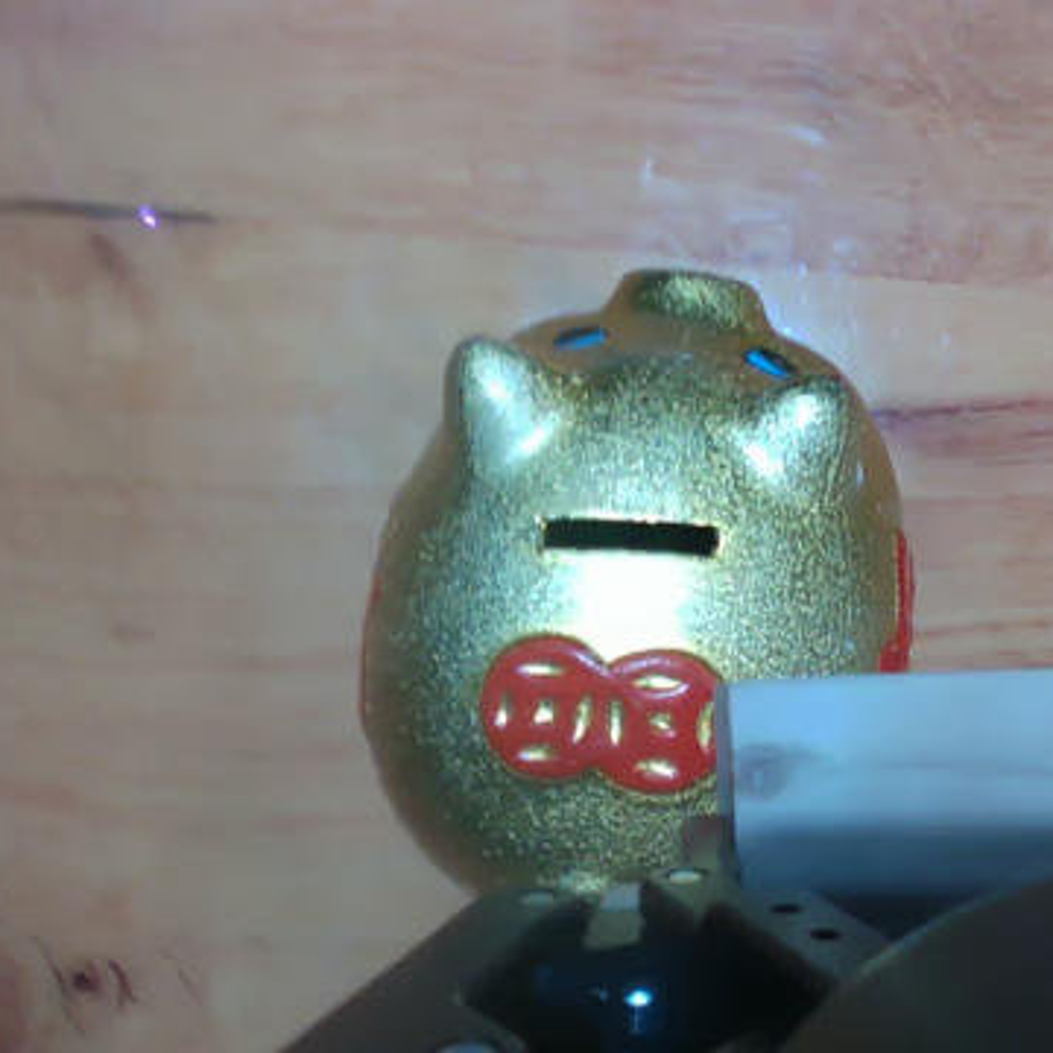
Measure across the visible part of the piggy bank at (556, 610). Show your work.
True size ≈ 13.1 cm
Edge pixels: (378, 762), (838, 373)
Apparent size = √((838 − 378)² + (762 − 373)²) = 602 px
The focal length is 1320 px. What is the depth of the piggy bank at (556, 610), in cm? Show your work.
Distance from the camera = focal length × true size ÷ apparent size = 1320 × 13.1 ÷ 602 = 28.7 cm
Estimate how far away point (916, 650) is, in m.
0.38
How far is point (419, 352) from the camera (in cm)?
38.8
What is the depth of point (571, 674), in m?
0.26
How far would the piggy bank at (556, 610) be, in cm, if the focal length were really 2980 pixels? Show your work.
Distance from the camera = focal length × true size ÷ apparent size = 2980 × 13.1 ÷ 602 = 64.8 cm
